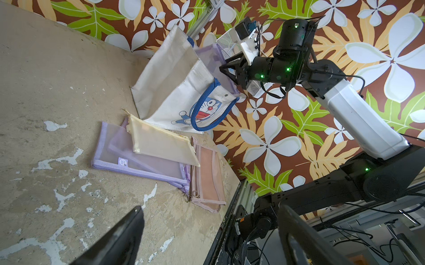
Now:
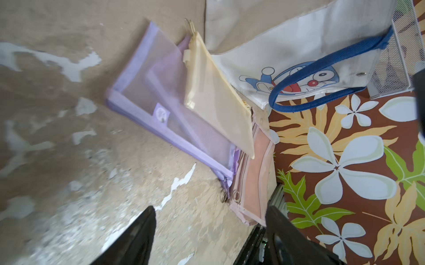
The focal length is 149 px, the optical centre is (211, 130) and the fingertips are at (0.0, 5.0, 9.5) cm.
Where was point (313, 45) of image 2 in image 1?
[193, 93]
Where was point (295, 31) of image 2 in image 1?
[180, 92]
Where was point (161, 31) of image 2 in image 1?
[109, 123]
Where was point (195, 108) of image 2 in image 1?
[141, 151]
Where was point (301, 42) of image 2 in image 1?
[187, 94]
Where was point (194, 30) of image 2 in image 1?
[128, 113]
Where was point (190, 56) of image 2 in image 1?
[130, 127]
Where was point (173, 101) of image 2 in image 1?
[128, 153]
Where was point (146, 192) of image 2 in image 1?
[128, 205]
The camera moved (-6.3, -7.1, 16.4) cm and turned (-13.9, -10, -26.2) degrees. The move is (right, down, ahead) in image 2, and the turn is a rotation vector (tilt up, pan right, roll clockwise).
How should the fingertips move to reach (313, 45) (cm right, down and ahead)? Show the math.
Same point in image 1: (193, 93)
Lens distortion: small
Without the rotation = (193, 93) rotated by (13.9, 10, 26.2) degrees = (247, 54)
Disparity in x = 247 − 313 = -66 px
Pixels from centre = 247 − 211 = 36 px
Depth = (focal length × move right − pixels from centre × move ahead) / disparity = (149 × (-6.3) − 36 × 16.4) / (-66) = (-938.7 − 590.4) / (-66) = -1529.1 / (-66) = 23.2 cm
Right of the camera ≈ 15.9 cm
Down from the camera ≈ -12.5 cm
From the fingertips = (right, down, depth) − fingertips = (15.9, -12.5, 23.2) − (0.0, 5.0, 9.5) = (15.9, -17.5, 13.7) cm
Would the fingertips close on that exact spot? no
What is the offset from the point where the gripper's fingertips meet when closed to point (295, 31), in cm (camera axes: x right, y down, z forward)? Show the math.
Same point in image 1: (180, 92)
Lens distortion: small
Without the rotation = (180, 92) rotated by (13.9, 10, 26.2) degrees = (234, 47)
Disparity in x = 234 − 295 = -61 px
Pixels from centre = 234 − 211 = 23 px
Depth = (focal length × move right − pixels from centre × move ahead) / disparity = (149 × (-6.3) − 23 × 16.4) / (-61) = (-938.7 − 377.2) / (-61) = -1315.9 / (-61) = 21.6 cm
Right of the camera ≈ 12.2 cm
Down from the camera ≈ -13.6 cm
From the fingertips = (right, down, depth) − fingertips = (12.2, -13.6, 21.6) − (0.0, 5.0, 9.5) = (12.2, -18.6, 12.1) cm
Would the fingertips close on that exact spot? no
